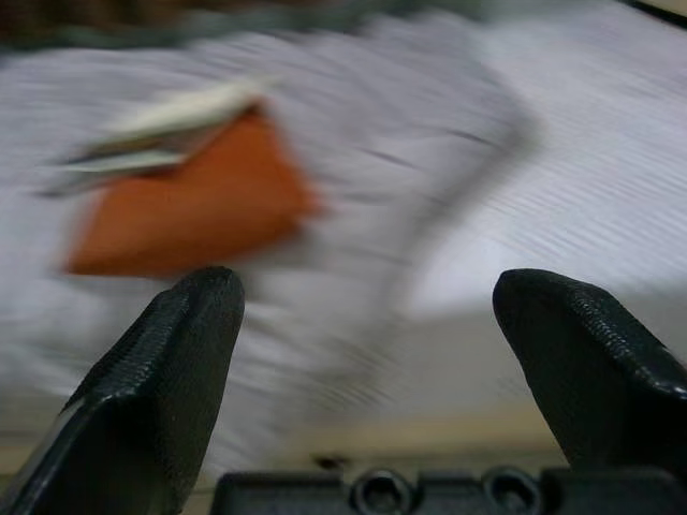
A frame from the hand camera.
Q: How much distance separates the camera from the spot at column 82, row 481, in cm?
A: 5.2 cm
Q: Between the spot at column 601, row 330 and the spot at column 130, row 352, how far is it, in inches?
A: 2.8 in
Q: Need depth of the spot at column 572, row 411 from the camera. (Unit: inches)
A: 2.9 in
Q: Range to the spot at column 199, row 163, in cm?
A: 44.3 cm
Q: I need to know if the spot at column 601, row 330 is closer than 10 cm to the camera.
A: yes
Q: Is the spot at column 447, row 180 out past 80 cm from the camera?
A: no
